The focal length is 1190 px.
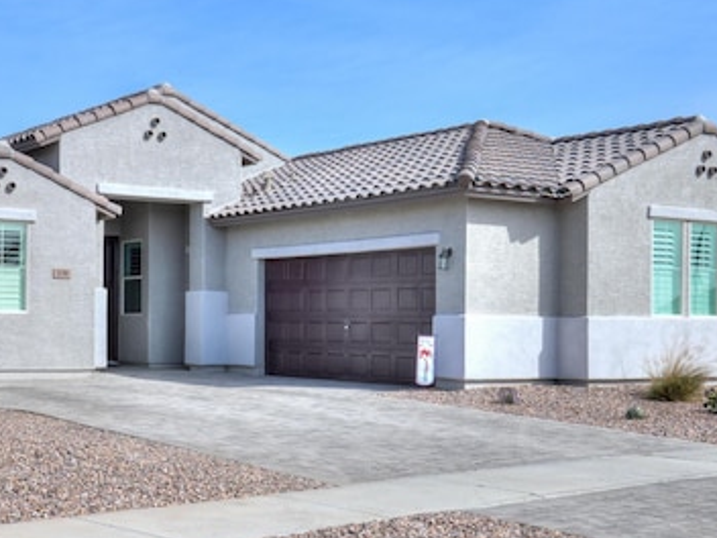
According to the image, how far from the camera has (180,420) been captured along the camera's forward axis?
15205 mm

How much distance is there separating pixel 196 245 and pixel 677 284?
9.27 m

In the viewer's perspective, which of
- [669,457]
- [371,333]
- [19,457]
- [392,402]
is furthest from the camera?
[371,333]

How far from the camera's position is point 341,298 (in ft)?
72.2

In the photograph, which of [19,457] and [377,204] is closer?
[19,457]

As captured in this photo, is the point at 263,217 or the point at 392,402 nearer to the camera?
the point at 392,402

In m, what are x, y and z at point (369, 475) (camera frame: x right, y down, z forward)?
(0.11, 2.02, 11.58)

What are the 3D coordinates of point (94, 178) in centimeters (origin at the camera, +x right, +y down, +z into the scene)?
(-504, -174, 2242)

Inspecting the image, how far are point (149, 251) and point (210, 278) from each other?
56.7 inches

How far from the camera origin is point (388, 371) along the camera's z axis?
69.1 ft

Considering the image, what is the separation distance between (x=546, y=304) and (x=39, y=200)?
901 centimetres

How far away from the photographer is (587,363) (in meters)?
20.4

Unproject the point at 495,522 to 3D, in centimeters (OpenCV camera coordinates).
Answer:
(104, 193, 908)

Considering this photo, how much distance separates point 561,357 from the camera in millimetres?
20944

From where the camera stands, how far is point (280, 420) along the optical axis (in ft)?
51.3

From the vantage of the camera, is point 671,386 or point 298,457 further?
point 671,386

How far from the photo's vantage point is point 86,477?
10.5 meters

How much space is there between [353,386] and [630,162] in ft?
20.1

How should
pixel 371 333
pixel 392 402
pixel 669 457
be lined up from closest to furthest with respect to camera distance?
pixel 669 457 < pixel 392 402 < pixel 371 333

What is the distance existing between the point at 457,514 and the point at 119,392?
10.2 metres

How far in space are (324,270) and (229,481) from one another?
38.3ft

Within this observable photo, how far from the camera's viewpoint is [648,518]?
9.59 meters

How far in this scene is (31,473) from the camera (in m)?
10.5
